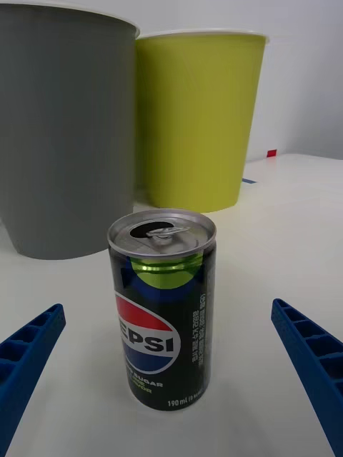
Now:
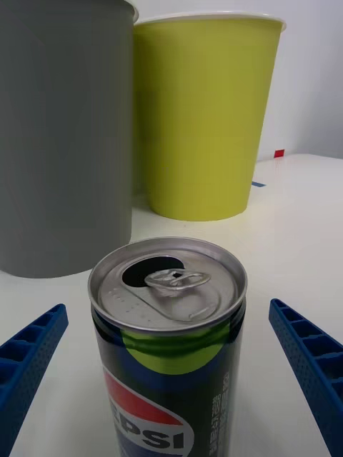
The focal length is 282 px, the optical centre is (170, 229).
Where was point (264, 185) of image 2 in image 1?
[254, 182]
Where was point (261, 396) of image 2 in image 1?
[237, 342]
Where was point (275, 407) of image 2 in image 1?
[248, 348]
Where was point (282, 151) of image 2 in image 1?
[274, 151]
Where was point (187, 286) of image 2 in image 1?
[175, 237]
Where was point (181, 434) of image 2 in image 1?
[171, 339]
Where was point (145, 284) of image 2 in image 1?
[146, 236]
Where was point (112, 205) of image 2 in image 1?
[117, 196]
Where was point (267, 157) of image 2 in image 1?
[260, 157]
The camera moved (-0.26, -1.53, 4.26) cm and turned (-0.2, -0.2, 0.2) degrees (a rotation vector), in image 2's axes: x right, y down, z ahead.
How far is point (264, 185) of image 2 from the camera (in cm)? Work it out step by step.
Match in image 1: (254, 182)
Lens distortion: small
Corrected for the turn = (254, 182) rotated by (0.2, 0.2, -0.2) degrees = (255, 181)
Parallax in x = 255 - 264 = -9 px, too small to triangulate
Depth by eye ≈ 53.2 cm
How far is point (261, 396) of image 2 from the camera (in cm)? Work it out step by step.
Match in image 1: (237, 342)
Lens distortion: small
Corrected for the turn = (237, 342) rotated by (0.2, 0.2, -0.2) degrees = (238, 341)
Parallax in y = 341 - 396 = -55 px
Pixels from centre = 341 - 229 = 112 px
Depth = (focal length × move down - pixels from centre × move ahead) / parallax = (282 × (-1.53) - 112 × 4.26) / (-55) = (-431.46 - 477.12) / (-55) = -908.58 / (-55) = 16.5 cm
